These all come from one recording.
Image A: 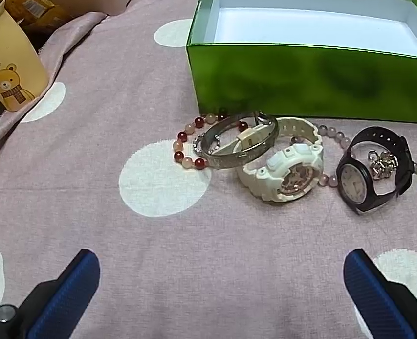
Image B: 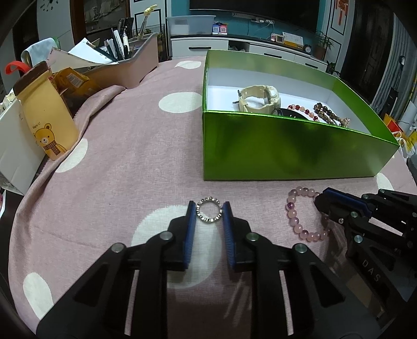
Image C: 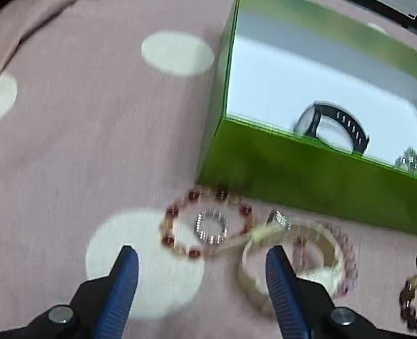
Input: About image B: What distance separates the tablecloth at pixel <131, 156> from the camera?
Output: Approximately 16.2 centimetres.
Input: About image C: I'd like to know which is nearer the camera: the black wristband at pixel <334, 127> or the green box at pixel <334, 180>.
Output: The green box.
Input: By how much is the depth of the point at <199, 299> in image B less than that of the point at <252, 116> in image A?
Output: 16.1 centimetres.
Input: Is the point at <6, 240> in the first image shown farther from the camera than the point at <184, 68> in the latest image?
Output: No.
